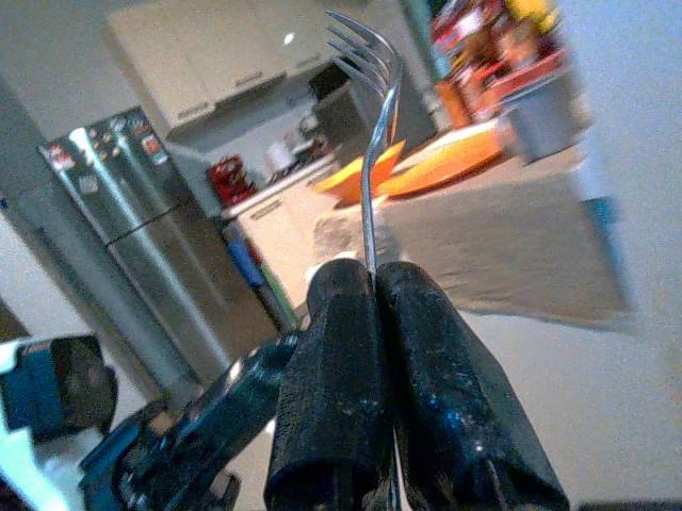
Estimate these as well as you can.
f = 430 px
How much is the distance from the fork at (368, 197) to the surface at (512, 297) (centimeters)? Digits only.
53.8
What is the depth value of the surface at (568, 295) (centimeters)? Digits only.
52.1
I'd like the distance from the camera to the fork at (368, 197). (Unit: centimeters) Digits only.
11.8
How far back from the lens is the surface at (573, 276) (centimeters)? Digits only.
50.5
